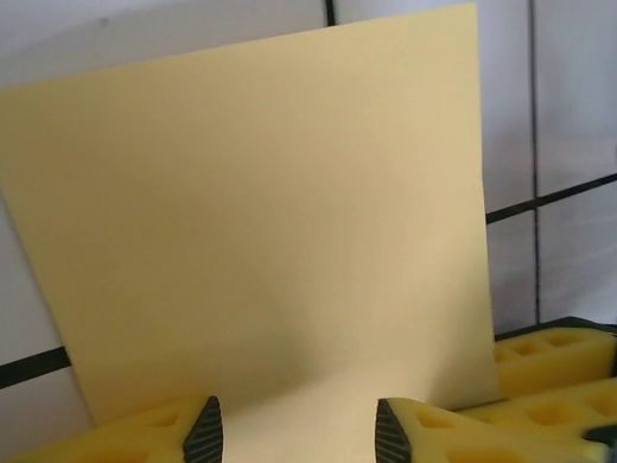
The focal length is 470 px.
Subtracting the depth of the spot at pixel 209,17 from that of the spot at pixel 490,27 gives 2.5 in.
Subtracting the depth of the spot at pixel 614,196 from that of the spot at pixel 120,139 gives -6.0 in.
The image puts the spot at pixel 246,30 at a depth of 4.0 in.
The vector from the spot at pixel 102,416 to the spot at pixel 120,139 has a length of 2.0 in.
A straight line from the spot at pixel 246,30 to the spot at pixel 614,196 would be 8.5 in long.
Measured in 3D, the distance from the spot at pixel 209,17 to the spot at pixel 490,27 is 4.1 in.
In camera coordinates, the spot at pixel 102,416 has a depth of 3.4 in.
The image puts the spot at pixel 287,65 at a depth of 4.0 in.
